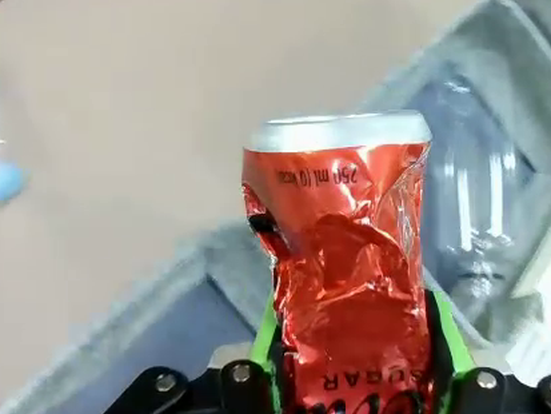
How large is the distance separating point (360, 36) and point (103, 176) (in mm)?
296

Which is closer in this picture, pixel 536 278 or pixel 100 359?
pixel 100 359

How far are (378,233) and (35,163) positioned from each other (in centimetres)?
35.8

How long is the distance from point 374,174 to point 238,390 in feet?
0.185

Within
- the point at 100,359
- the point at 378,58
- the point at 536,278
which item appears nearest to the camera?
the point at 100,359

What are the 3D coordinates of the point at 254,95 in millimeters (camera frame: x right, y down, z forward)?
(-21, -103, 440)

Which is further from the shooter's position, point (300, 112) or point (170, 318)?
point (300, 112)

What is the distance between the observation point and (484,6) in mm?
418

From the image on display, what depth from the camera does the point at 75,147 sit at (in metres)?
0.391

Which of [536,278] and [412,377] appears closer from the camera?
[412,377]

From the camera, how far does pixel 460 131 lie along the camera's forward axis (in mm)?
477

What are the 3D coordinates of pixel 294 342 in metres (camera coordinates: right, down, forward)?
(0.004, 0.034, 0.117)

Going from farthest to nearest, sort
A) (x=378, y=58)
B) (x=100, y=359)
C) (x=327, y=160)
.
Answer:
(x=378, y=58), (x=100, y=359), (x=327, y=160)

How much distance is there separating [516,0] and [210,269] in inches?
18.71

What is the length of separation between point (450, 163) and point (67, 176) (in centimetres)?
36.2

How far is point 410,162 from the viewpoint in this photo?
0.111m

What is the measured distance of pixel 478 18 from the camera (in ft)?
1.427

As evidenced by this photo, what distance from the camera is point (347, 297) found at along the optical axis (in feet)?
0.371

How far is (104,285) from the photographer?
1.220 feet

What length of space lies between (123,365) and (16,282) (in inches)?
4.34

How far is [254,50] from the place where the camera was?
452 millimetres

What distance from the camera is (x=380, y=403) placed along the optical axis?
11.5 cm

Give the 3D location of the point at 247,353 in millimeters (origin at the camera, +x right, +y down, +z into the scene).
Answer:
(-7, 35, 113)
